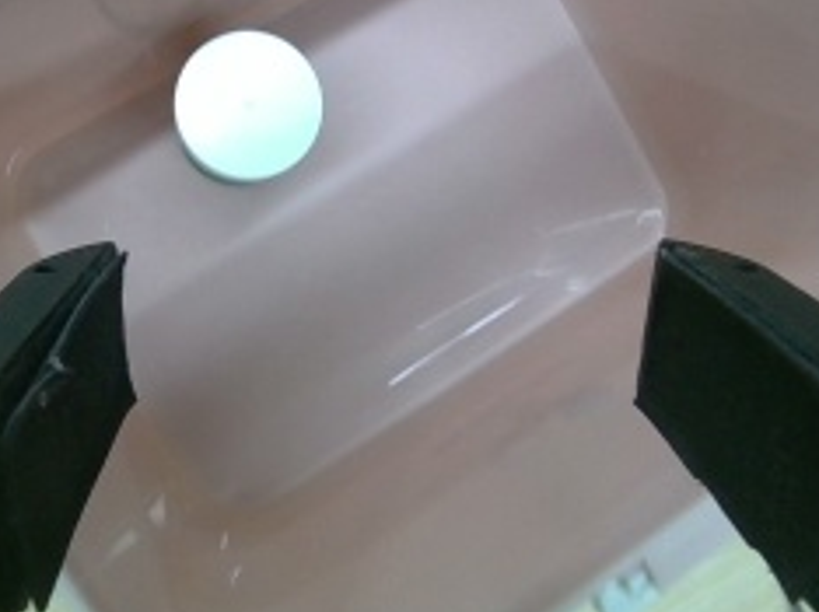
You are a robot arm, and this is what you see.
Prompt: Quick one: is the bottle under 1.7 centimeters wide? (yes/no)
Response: No

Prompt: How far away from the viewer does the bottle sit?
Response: ~20.4 centimeters

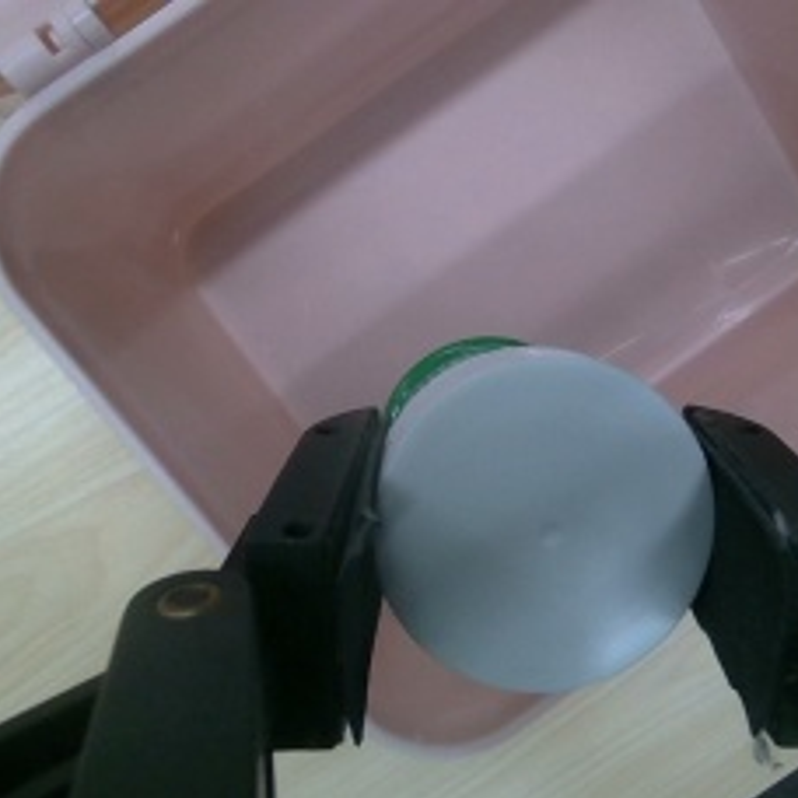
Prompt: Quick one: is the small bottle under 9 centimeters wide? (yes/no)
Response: Yes

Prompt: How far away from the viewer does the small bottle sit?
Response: ~8.7 centimeters

